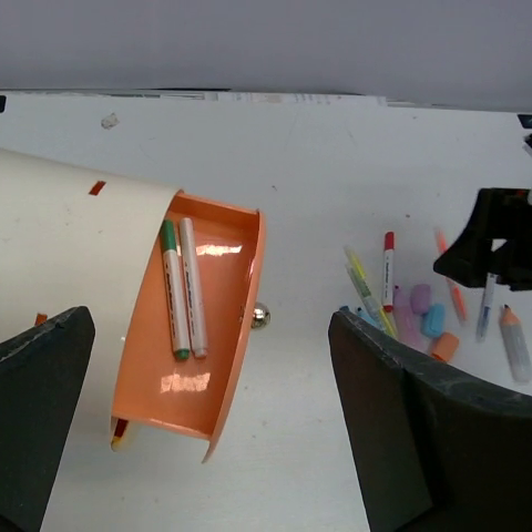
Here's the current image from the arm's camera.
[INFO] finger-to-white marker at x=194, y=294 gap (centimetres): 20.6
